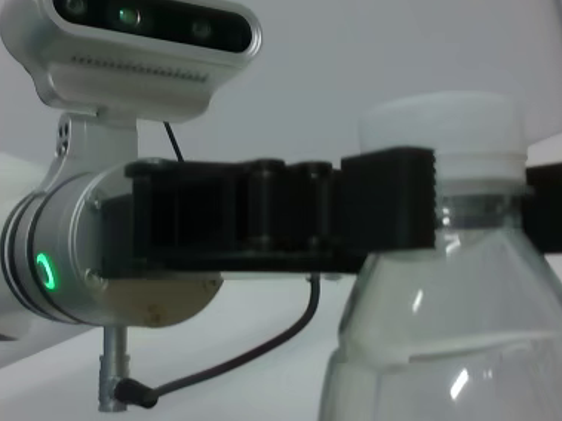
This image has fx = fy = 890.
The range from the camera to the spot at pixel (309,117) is 31 in.
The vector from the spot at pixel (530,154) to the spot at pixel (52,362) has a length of 17 in.
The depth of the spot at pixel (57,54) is 11 in.
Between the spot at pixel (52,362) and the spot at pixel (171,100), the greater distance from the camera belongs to the spot at pixel (52,362).
